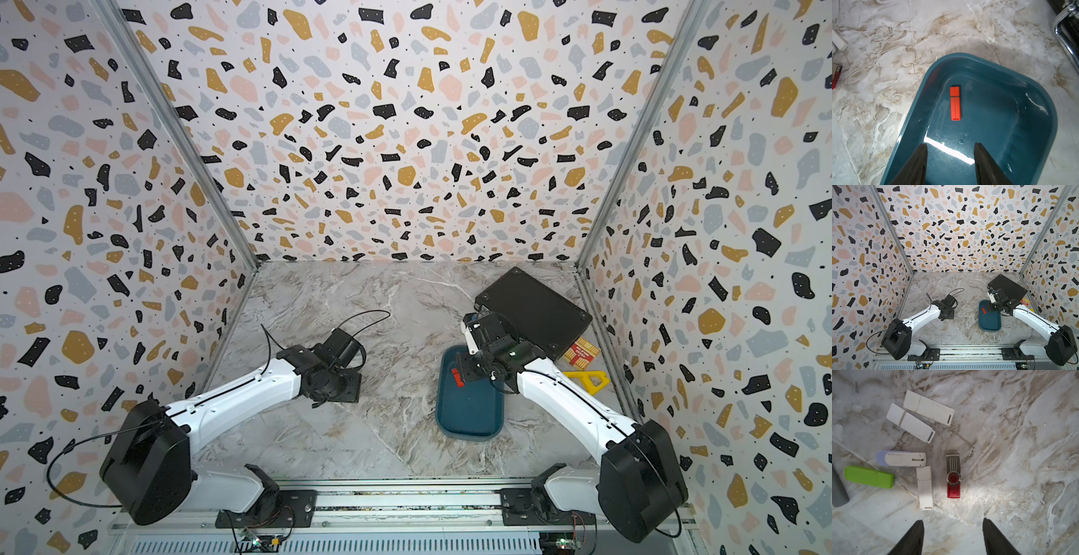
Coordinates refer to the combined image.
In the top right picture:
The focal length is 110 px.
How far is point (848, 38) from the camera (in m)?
0.25
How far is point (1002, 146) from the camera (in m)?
0.18
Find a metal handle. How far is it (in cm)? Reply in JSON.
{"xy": [1068, 45], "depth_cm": 17.1}
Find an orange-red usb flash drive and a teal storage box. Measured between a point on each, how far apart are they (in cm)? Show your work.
Orange-red usb flash drive: at (955, 103), depth ~ 19.1 cm
Teal storage box: at (1008, 125), depth ~ 18.1 cm
Difference in the image plane ~ 9.3 cm
Depth difference = 19.1 - 18.1 = 1.0 cm
Straight-line distance = sqrt(difference in the image plane**2 + depth difference**2) = sqrt(9.3**2 + 1.0**2) = 9.4 cm
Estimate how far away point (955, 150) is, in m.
0.19
